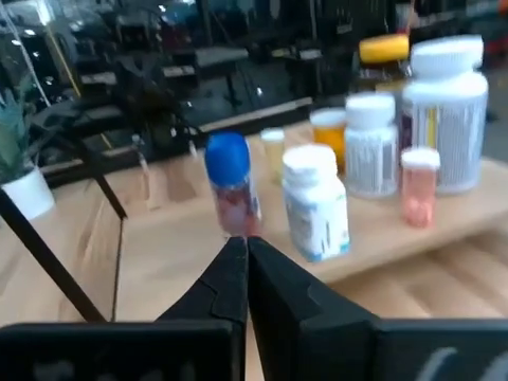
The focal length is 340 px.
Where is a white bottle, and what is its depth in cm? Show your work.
Position in the image: (314, 195)
Opposite edges: (309, 145), (322, 259)
Span in the image = sqrt((322 - 309)^2 + (259 - 145)^2) = 115 px
Physical span: about 9.1 cm
Depth = focal length * physical span / span in the image = 340 * 9.1 / 115 = 26.9 cm
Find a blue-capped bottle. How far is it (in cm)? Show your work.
Position in the image: (228, 155)
Opposite edges: (212, 189), (251, 181)
Span in the image = sqrt((251 - 212)^2 + (189 - 181)^2) = 40 px
Physical span: about 3.5 cm
Depth = focal length * physical span / span in the image = 340 * 3.5 / 40 = 29.8 cm
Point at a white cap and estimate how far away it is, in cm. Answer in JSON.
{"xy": [369, 106], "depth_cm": 31.3}
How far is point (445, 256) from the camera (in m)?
0.32
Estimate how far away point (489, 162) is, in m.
0.36
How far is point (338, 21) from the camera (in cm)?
224.1
